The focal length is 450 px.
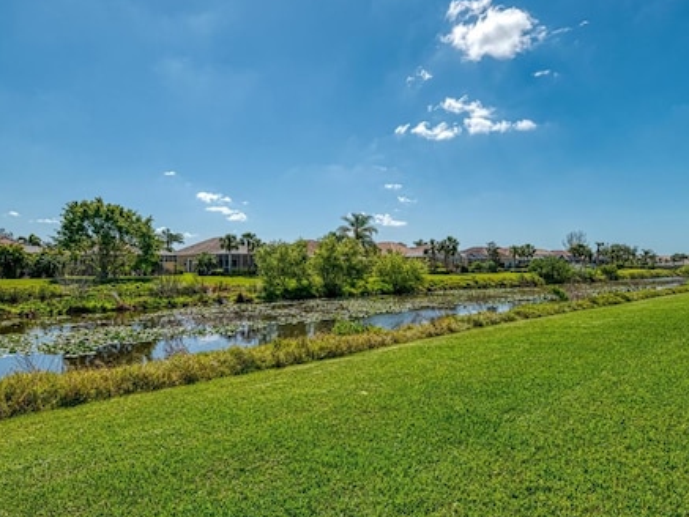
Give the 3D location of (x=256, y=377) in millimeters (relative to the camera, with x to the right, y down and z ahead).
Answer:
(-2048, 2795, 10313)

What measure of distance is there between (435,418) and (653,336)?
9206mm

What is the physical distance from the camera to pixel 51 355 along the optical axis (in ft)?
54.6

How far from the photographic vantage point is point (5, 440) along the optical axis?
6545mm

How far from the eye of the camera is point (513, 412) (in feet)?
22.4

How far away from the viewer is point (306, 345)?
12.9 metres

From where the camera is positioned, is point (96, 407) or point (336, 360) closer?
point (96, 407)

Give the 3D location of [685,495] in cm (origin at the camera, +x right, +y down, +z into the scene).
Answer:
(338, 237, 434)

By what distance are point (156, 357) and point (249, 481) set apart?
13.3 m

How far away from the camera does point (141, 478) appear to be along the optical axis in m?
5.12

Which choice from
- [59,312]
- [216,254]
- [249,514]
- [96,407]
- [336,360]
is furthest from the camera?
[216,254]

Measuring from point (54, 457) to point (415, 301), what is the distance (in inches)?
1312

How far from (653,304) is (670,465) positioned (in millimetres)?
19657

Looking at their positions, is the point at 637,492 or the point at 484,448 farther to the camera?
the point at 484,448

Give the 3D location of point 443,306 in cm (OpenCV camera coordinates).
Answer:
(760, 376, 3395)

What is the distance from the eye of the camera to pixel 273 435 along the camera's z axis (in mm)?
6228

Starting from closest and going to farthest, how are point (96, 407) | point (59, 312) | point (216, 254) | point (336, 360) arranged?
point (96, 407), point (336, 360), point (59, 312), point (216, 254)

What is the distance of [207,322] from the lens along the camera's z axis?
25878 millimetres

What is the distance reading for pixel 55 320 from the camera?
25978 millimetres

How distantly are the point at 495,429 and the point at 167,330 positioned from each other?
20.2 meters

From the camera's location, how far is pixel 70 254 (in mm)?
47103

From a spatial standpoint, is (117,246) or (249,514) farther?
(117,246)

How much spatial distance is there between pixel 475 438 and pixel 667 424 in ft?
8.91
